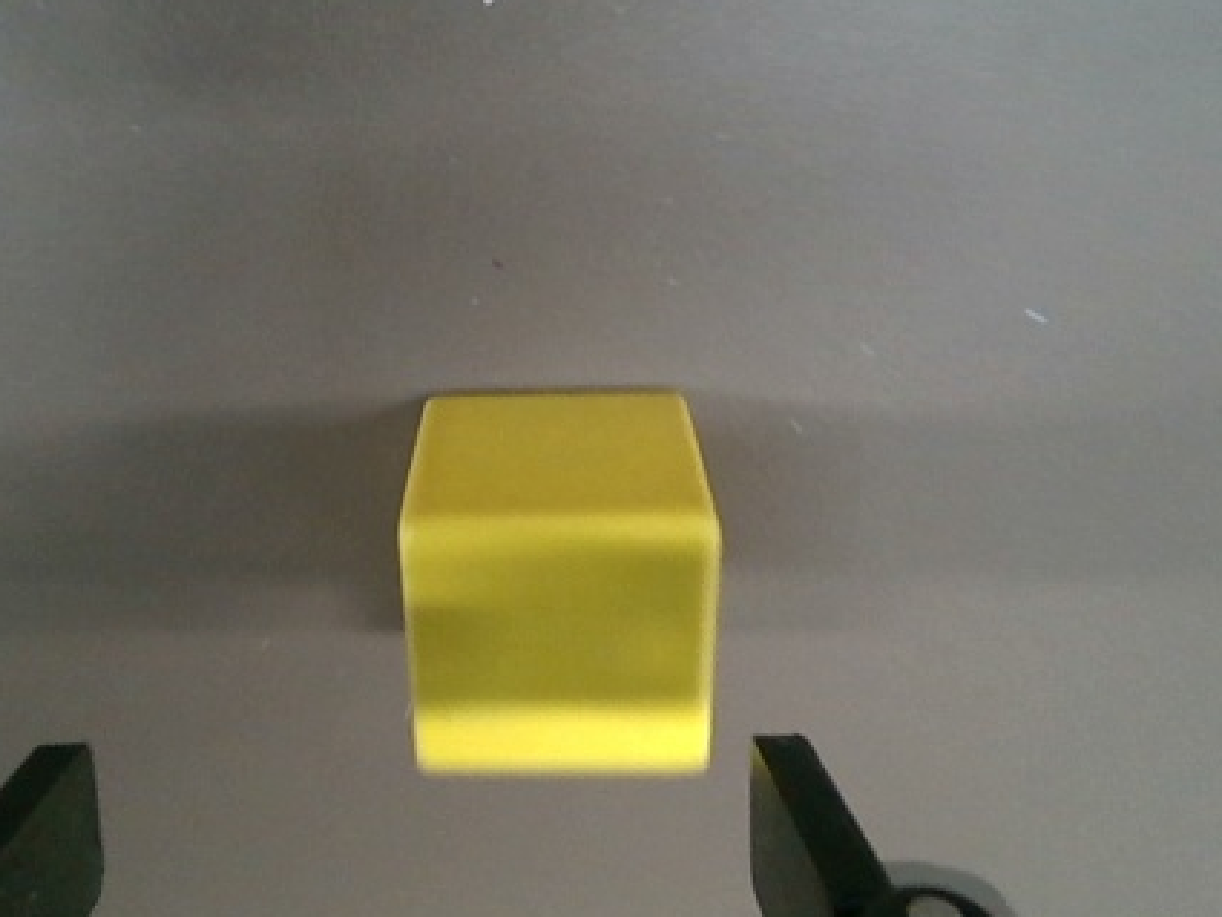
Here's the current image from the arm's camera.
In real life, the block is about 7 cm long.
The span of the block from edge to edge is 5 cm.
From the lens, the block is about 18 cm away.
